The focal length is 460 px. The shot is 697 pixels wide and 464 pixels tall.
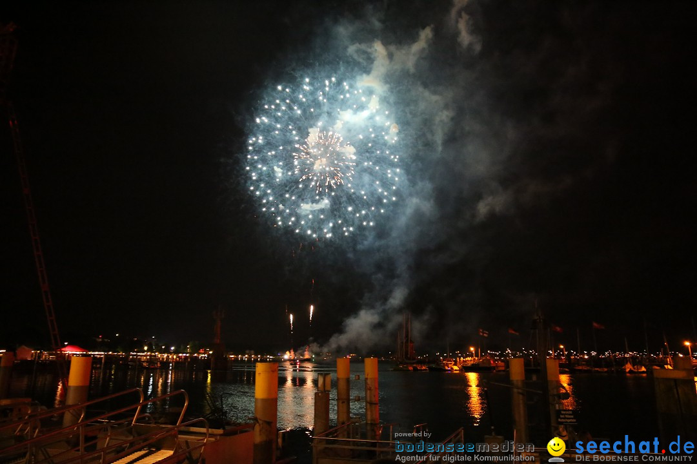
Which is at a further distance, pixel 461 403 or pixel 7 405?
pixel 461 403

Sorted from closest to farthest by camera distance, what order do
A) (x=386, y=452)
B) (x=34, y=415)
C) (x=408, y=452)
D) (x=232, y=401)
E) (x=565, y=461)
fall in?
(x=34, y=415) → (x=565, y=461) → (x=408, y=452) → (x=386, y=452) → (x=232, y=401)

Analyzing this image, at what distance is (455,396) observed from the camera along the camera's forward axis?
242 ft

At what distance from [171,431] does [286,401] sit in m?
54.8

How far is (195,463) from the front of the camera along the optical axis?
11719mm

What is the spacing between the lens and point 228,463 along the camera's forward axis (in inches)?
512

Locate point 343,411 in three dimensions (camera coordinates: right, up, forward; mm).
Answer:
(-243, -9016, 22844)

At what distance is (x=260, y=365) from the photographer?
604 inches

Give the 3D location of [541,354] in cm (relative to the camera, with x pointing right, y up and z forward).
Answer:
(1192, -757, 2819)

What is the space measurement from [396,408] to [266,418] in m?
44.6

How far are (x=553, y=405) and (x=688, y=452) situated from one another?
721 cm

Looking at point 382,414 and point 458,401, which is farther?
point 458,401

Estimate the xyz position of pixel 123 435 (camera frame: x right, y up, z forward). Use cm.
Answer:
(-645, -584, 1306)

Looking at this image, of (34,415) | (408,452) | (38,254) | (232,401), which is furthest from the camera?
(232,401)

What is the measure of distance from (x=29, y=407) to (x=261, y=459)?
34.2 ft

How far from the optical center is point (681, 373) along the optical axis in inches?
638

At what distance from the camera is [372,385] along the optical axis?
75.7 ft

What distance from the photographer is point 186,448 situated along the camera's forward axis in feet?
39.1

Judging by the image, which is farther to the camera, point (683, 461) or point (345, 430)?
point (345, 430)

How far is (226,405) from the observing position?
57281 millimetres

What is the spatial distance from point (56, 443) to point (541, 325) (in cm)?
2259

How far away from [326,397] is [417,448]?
5.26 m

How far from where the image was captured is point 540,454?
14422 mm
